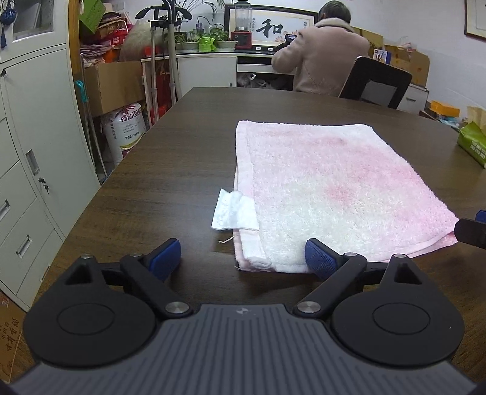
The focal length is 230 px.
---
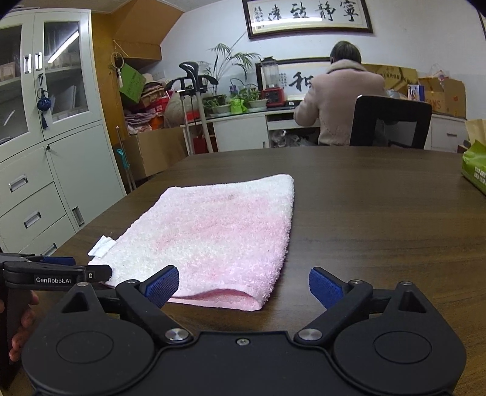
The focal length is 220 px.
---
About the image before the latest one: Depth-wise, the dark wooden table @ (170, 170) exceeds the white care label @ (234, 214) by 67 mm.
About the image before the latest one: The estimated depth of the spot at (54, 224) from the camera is 717 mm.
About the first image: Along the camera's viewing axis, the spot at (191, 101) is 469 mm out.
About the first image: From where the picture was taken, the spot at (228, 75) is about 1400 mm away.
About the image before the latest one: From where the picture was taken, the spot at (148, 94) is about 1455 mm away.
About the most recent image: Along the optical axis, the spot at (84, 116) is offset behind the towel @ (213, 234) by 610 mm.
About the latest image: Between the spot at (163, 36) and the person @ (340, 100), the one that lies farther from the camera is the spot at (163, 36).
